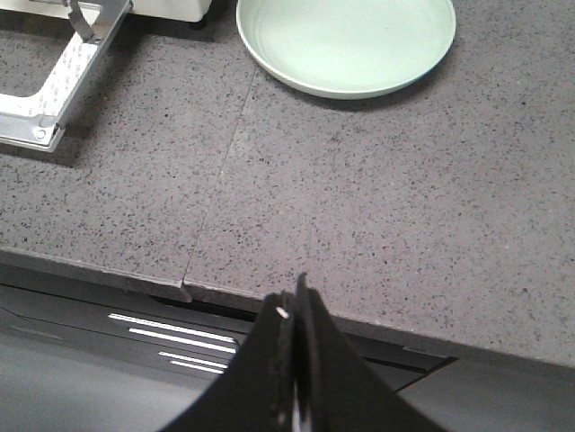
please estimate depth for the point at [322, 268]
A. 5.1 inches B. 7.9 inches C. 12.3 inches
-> C
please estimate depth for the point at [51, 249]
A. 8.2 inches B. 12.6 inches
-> B
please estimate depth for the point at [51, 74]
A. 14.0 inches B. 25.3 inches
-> A
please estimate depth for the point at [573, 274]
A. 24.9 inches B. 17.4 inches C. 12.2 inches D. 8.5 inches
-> C
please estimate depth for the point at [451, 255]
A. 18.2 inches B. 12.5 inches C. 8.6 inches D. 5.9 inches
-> B
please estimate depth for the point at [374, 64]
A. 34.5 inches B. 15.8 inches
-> B
